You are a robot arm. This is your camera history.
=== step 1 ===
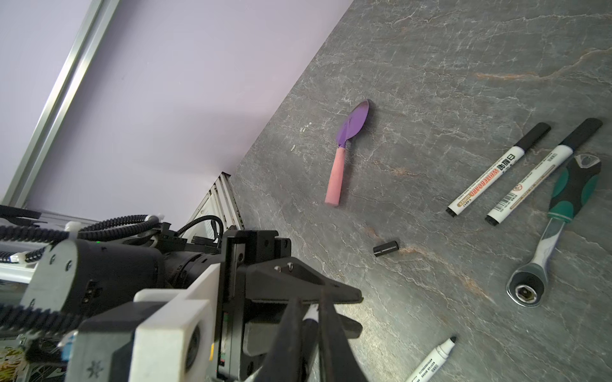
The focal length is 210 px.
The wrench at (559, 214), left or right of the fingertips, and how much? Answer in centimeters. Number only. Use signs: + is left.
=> -24.7
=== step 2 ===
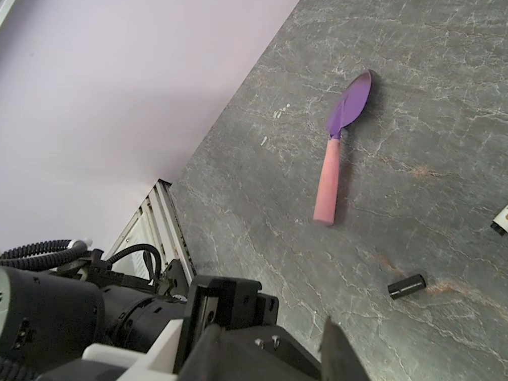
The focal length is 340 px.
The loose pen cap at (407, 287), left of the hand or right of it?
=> right
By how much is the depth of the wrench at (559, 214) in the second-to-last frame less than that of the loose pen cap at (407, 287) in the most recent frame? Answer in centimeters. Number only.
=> 11.3
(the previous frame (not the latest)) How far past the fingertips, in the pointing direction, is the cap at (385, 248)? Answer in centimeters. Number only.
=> 17.4
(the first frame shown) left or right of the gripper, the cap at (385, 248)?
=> right
